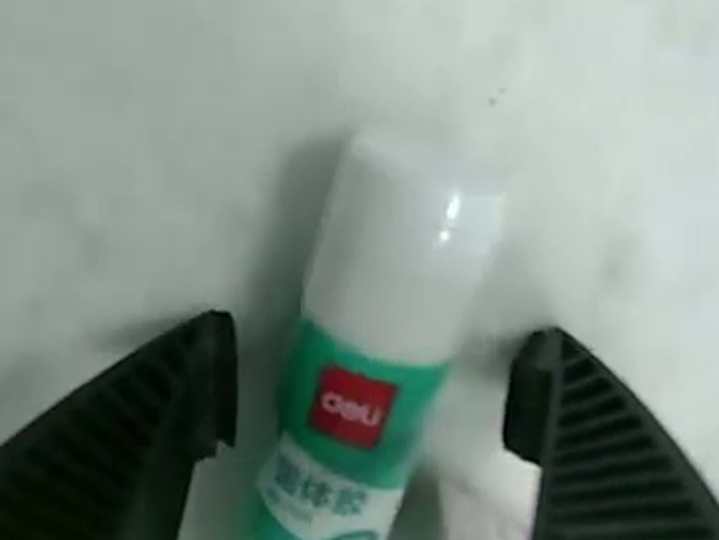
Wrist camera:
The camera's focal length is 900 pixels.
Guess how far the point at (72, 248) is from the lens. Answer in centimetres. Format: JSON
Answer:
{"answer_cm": 14.2}
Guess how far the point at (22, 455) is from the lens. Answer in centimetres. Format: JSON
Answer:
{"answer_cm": 9.9}
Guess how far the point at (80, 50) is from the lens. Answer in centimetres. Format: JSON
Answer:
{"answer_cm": 12.8}
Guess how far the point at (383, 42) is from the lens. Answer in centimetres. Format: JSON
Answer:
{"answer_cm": 13.4}
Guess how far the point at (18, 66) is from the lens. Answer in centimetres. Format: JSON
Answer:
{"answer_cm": 12.7}
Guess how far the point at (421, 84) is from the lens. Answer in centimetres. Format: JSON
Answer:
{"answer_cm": 13.7}
